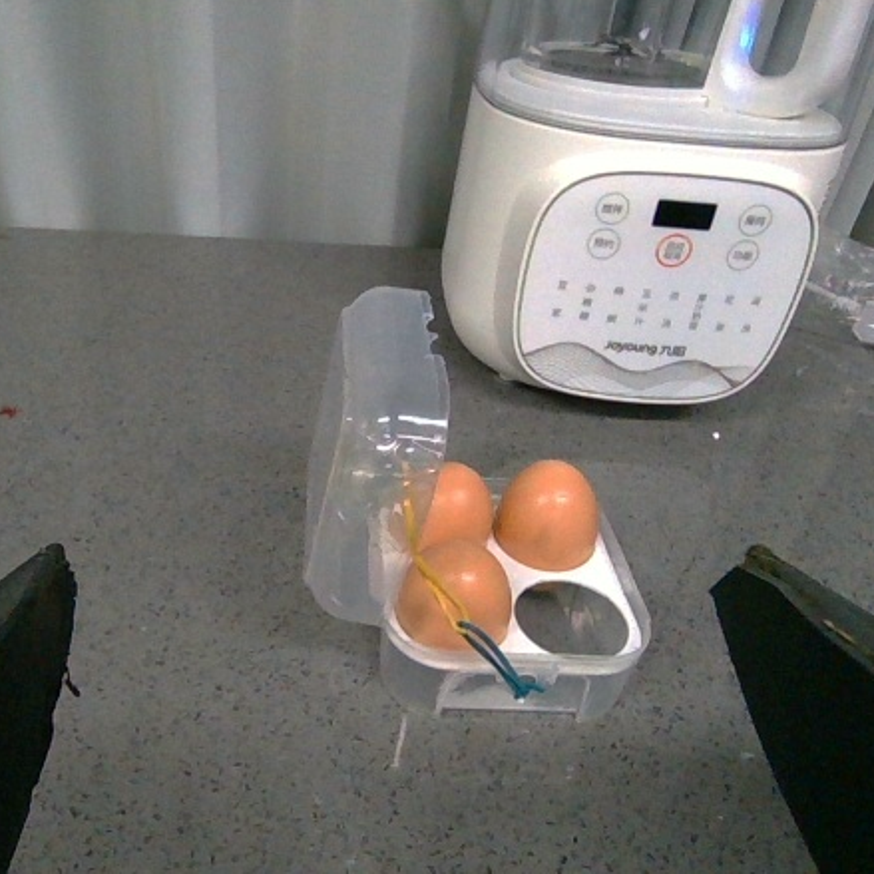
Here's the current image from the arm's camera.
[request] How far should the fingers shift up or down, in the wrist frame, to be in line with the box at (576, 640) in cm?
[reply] Relative to where the jaws point in the wrist view, the box is 14.9 centimetres down.
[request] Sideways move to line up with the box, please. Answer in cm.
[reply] The horizontal offset in the image from the tool tip to the box is 8.3 centimetres right.
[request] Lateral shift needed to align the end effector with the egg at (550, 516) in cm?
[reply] The lateral move that lines the hand up with the egg at (550, 516) is 7.9 centimetres right.
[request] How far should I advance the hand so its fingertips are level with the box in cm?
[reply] The gripper's remaining advance to be level with the box is 13.1 centimetres.
